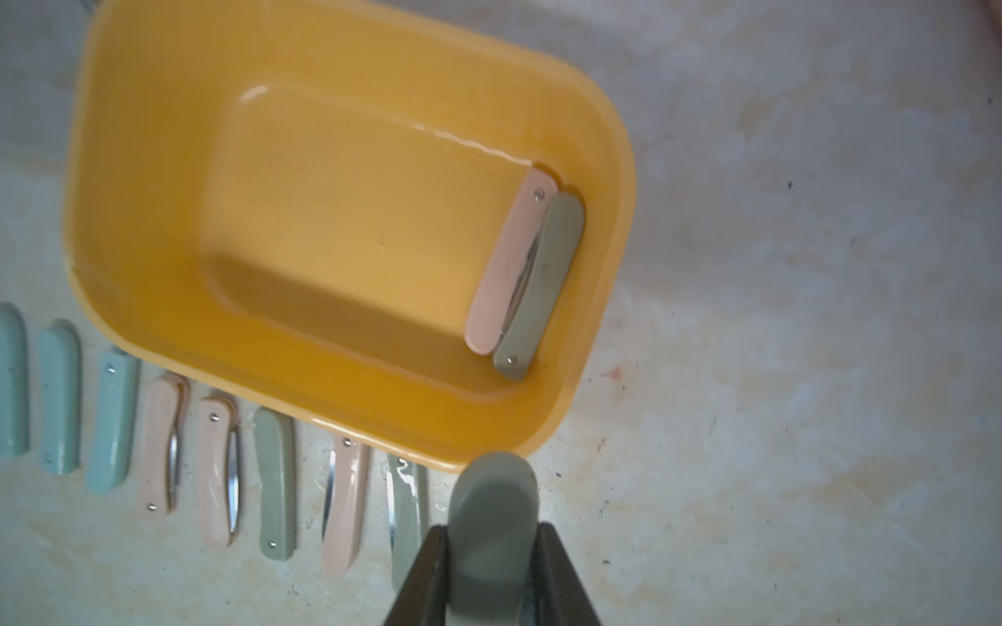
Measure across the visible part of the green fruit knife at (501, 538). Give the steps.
Real size: about 2.0 cm
Opposite edges: (447, 538), (534, 539)
Size in the image = sqrt((534 - 447)^2 + (539 - 538)^2) = 87 px
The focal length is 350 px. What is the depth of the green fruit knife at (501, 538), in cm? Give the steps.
Distance from the camera = focal length * real size / size in the image = 350 * 2.0 / 87 = 8.0 cm
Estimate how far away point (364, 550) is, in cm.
23.4
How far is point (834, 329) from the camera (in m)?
0.194
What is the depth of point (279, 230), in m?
0.211
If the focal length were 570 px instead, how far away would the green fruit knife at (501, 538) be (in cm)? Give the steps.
Distance from the camera = focal length * real size / size in the image = 570 * 2.0 / 87 = 13.1 cm
